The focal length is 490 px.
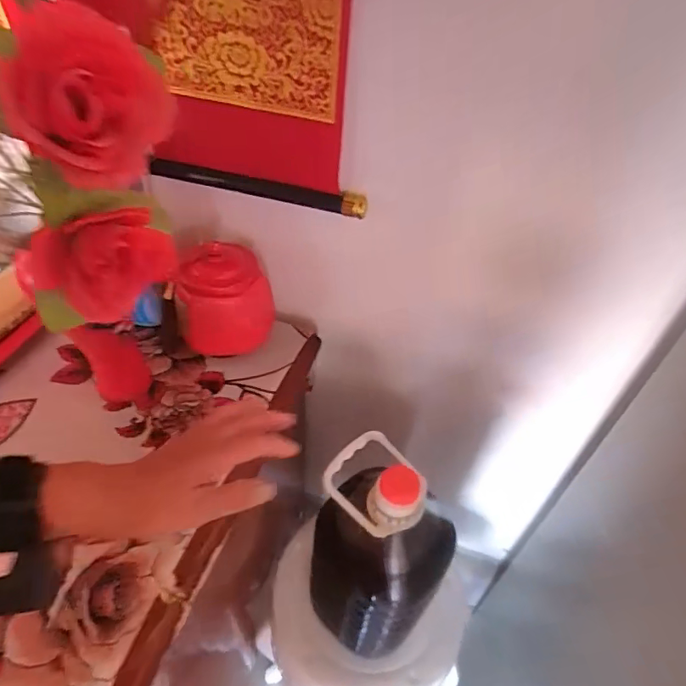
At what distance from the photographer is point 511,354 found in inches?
23.66

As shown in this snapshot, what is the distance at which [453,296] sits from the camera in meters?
0.580

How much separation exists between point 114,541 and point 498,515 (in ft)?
2.102

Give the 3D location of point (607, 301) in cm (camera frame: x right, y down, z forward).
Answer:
(28.4, -4.4, 53.2)

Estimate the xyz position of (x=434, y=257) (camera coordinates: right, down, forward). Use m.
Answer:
(0.101, -0.095, 0.548)

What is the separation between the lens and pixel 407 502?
47.9cm

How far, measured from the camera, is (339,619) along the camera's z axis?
0.661 meters

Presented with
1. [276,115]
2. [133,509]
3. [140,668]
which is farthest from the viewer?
[276,115]

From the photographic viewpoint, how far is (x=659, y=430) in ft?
1.707

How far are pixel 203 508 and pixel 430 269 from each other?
35.8 cm

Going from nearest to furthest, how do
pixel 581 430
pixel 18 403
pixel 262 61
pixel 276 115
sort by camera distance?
pixel 262 61, pixel 276 115, pixel 18 403, pixel 581 430

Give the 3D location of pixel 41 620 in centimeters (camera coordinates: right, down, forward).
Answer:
(-24.0, 22.0, 38.3)

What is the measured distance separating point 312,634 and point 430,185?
1.977 ft

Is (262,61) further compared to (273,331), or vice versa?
(273,331)

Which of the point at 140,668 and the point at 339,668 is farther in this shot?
the point at 339,668

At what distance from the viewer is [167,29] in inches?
17.48

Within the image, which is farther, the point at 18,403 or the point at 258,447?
the point at 18,403

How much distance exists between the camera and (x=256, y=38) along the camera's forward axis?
417 mm

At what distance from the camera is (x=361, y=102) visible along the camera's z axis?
0.430 m

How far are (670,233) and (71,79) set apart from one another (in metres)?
0.516

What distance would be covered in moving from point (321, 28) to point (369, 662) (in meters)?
0.724

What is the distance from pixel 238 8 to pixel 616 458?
0.617 m

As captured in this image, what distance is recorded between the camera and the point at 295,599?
709mm
